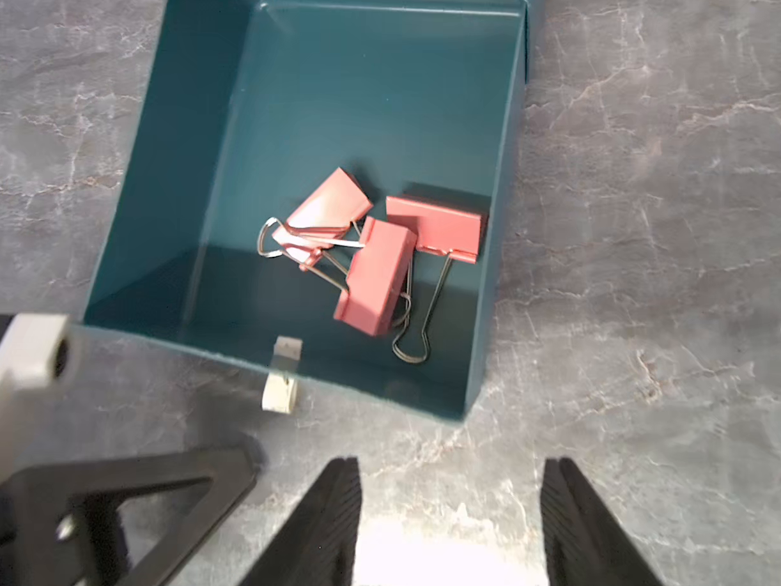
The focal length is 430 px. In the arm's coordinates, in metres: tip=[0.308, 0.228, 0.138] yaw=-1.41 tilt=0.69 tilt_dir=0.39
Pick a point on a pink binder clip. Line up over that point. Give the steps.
Pink binder clip: at (449, 229)
Spot straight below the gripper: (495, 405)
Offset right in the picture: about -0.020 m
Offset up in the picture: about 0.081 m
Picture right, in the arm's axes = (cos(yaw), sin(yaw)) = (cos(-1.41), sin(-1.41)) = (0.160, -0.987)
Picture up, in the arm's axes = (-sin(yaw), cos(yaw)) = (0.987, 0.160)
Move = offset right * picture right + offset up * picture up = -0.020 * (0.160, -0.987) + 0.081 * (0.987, 0.160) = (0.077, 0.033) m
Goal = tip + move = (0.308, 0.228) + (0.077, 0.033) = (0.385, 0.261) m
Distance to move = sqrt(0.077^2 + 0.033^2) = 0.084 m
Lined up before moving (within 0.02 m)? 0.084 >= 0.02, so no
